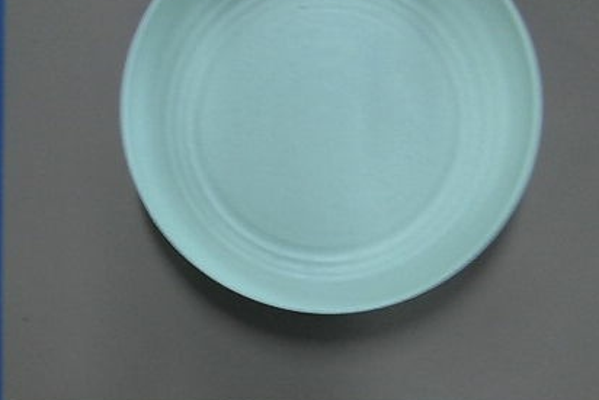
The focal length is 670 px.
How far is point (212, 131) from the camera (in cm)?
39.2
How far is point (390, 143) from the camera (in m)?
0.387
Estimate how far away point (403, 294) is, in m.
0.370
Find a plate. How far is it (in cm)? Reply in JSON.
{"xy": [333, 111], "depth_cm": 39.3}
